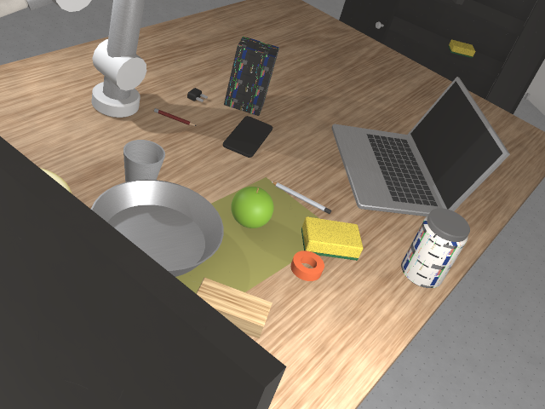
The picture puts the box at pixel column 250, row 75 at a depth of 5.0 ft.
The picture puts the block at pixel column 236, row 306 at a depth of 3.5 ft.
The distance separating the phone at pixel column 248, row 136 and the block at pixel column 236, row 306 is roughly 1.8 ft.
The distance between the lens and the phone at pixel column 248, row 136 is 4.9 ft.
Of point column 515, row 166 and the cup at pixel column 143, row 156, the more distant from the viewpoint is point column 515, row 166.
